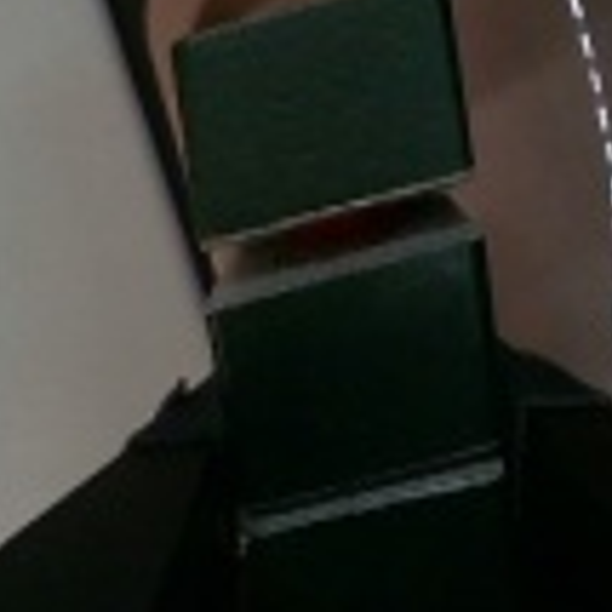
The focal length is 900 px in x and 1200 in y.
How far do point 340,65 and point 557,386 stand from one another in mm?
44

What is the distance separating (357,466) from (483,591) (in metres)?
0.019

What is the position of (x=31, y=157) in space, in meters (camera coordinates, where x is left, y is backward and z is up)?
(0.066, -0.216, 0.027)

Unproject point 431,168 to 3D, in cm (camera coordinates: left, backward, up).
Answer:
(-1.5, -10.7, 1.2)

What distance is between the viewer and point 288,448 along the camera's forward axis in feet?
0.350

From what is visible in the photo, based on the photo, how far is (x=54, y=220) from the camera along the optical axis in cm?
21.7

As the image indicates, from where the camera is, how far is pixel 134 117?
0.698ft

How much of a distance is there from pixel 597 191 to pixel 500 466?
0.357ft

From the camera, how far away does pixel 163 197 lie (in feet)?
0.701

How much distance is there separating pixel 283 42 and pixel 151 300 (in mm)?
118

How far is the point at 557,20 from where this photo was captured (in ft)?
0.652

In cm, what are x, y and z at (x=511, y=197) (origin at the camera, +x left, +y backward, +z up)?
(-4.7, -20.4, 1.9)

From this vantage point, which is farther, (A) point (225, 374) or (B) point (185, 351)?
(B) point (185, 351)

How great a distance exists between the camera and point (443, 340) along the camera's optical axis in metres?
0.105

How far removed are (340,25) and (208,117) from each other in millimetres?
18

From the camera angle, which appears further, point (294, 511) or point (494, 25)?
point (494, 25)

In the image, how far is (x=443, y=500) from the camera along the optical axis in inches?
4.21

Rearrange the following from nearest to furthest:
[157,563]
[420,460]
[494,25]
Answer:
[157,563] < [420,460] < [494,25]

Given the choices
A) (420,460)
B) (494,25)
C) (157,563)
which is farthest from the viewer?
(494,25)

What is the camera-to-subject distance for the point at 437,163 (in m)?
0.106

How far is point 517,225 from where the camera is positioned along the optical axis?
204mm

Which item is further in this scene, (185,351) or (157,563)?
(185,351)

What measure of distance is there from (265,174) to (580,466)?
0.044 metres
